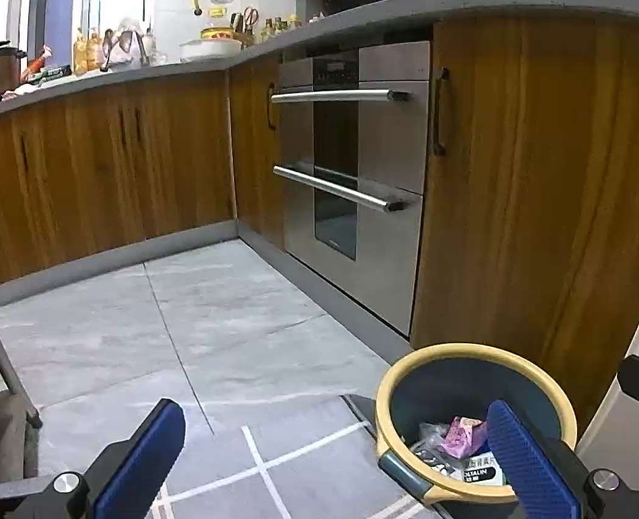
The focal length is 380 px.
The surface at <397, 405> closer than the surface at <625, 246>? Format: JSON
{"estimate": false}
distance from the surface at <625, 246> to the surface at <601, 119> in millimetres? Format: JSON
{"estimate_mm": 160}
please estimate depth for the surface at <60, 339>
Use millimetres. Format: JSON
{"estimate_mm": 970}
